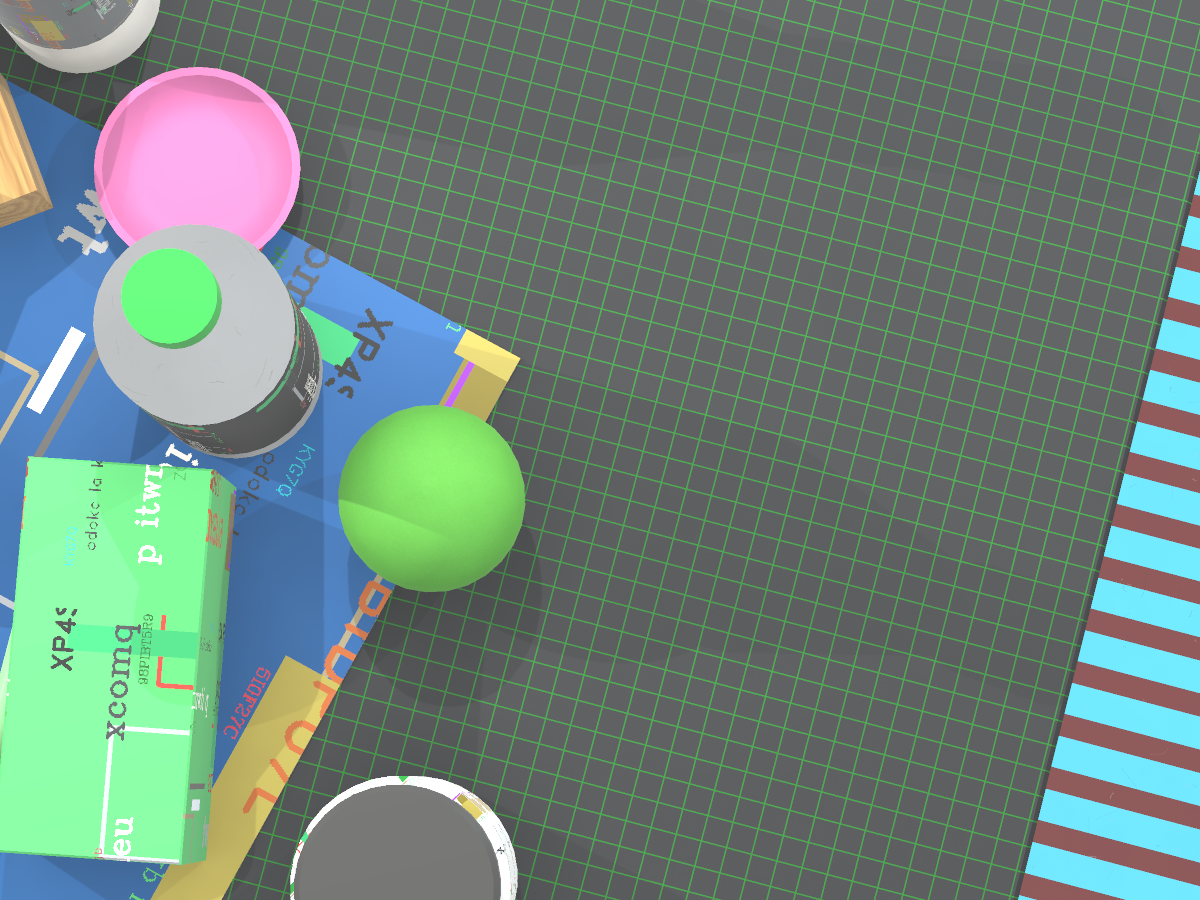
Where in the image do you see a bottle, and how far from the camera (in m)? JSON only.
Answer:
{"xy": [208, 341], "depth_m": 1.033}

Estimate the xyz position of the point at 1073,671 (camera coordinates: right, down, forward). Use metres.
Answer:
(0.173, 0.081, 1.187)

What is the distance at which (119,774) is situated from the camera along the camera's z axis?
1109 millimetres

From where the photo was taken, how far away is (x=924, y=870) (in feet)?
3.87

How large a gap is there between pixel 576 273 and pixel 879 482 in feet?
0.45

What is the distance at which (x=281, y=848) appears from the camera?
1.18 metres

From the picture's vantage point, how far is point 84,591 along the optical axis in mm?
1116

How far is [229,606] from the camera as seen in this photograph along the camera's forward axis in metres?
1.19

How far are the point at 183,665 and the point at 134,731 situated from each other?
28 millimetres

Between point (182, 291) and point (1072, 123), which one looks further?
point (1072, 123)

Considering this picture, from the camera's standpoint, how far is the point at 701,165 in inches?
47.45

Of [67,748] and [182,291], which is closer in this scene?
[182,291]

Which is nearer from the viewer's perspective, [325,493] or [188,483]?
[188,483]

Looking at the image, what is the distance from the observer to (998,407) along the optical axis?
1196 millimetres

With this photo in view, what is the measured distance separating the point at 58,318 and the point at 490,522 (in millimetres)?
189

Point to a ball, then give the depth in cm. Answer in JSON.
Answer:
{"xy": [431, 498], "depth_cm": 112.4}

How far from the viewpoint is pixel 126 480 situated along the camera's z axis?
1.12 m

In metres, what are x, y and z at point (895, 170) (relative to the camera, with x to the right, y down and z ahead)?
(0.110, -0.104, 1.205)

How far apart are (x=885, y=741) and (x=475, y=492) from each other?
0.597 feet
